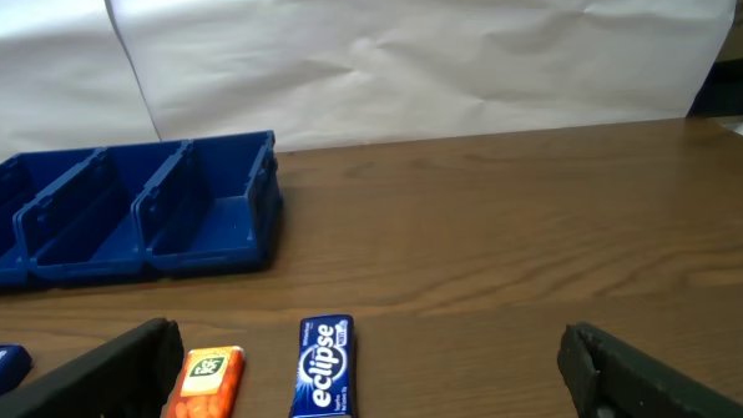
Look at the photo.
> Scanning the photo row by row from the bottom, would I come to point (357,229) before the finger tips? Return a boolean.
False.
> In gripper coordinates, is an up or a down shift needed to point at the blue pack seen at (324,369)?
Shift down.
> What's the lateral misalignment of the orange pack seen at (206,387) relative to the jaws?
Probably 11 cm to the left.
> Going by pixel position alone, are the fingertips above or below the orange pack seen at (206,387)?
The fingertips appear above the orange pack seen at (206,387) in the photo.
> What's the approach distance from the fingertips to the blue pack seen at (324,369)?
10 cm along the approach axis.
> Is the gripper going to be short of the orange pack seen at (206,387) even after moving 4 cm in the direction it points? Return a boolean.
true
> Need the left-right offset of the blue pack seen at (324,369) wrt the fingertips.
About 3 cm to the left.
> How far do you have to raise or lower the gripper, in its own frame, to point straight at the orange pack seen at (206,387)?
Go 16 cm down.
